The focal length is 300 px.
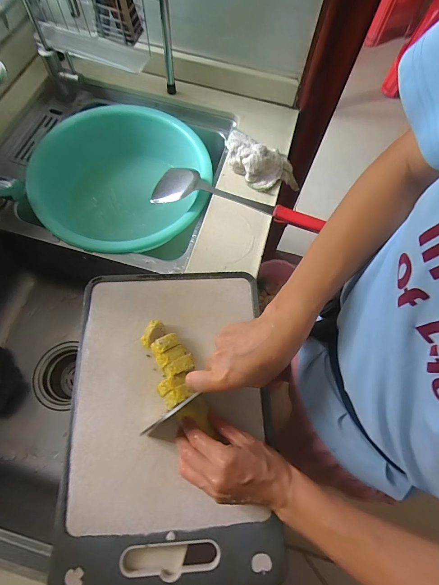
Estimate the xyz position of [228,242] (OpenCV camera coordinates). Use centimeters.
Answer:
(1.6, -8.5, 50.9)

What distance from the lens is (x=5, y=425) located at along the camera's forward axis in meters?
0.586

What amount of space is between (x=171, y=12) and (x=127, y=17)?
12.9 centimetres

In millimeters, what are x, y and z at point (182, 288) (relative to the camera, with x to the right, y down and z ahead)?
(-58, -6, 466)

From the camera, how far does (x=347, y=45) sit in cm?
54.4

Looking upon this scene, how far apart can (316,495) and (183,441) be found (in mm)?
150

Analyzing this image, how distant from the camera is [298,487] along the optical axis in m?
0.311

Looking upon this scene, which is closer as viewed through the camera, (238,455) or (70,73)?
(238,455)

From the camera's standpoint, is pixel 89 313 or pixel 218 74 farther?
pixel 218 74

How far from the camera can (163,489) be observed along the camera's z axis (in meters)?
0.369

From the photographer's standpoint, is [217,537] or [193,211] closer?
[217,537]

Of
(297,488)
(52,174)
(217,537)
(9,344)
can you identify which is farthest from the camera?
(9,344)

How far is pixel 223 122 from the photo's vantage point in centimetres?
63.5

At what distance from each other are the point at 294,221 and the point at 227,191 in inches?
5.17

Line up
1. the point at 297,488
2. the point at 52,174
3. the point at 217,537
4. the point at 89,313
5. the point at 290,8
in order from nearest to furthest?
the point at 297,488, the point at 217,537, the point at 89,313, the point at 290,8, the point at 52,174

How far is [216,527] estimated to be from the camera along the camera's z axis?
13.95 inches

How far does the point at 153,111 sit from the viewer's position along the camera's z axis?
641 millimetres

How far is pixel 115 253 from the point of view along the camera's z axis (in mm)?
529

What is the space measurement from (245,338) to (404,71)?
0.264 meters

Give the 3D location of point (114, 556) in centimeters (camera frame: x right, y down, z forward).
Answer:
(-11.8, 29.7, 33.6)

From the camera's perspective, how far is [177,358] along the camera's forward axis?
0.399 m

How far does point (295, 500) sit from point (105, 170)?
0.700m

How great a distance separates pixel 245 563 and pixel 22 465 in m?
0.444
